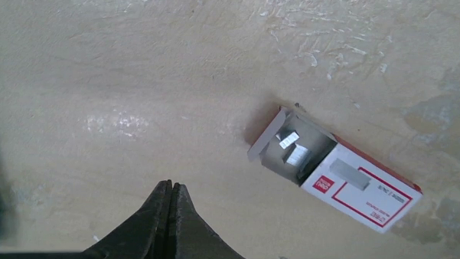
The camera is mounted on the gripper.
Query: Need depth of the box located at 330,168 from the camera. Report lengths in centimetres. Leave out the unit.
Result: 19.9
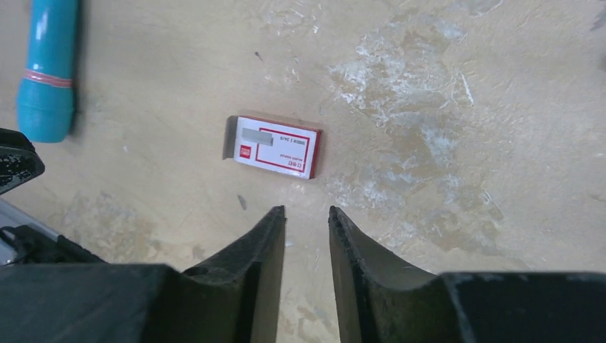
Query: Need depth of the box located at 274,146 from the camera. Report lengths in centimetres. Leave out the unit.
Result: 23.8
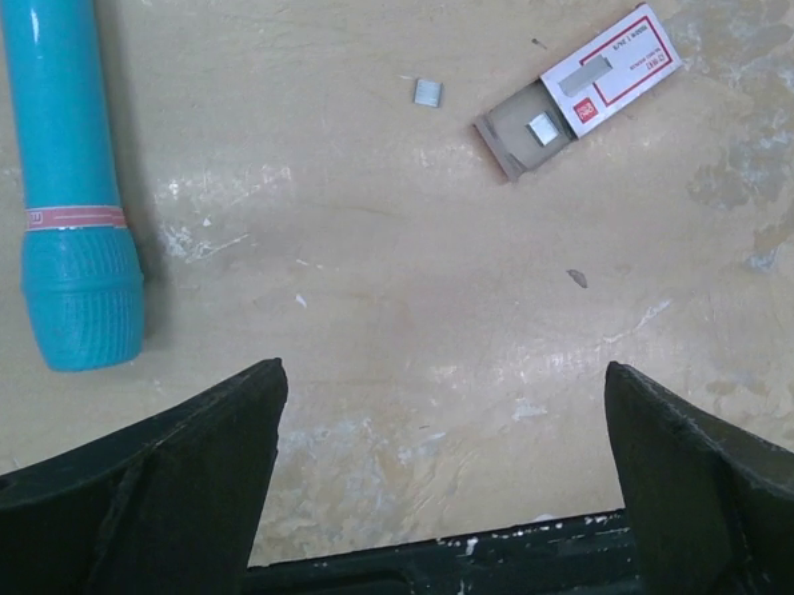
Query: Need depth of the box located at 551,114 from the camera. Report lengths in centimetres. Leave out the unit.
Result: 29.3
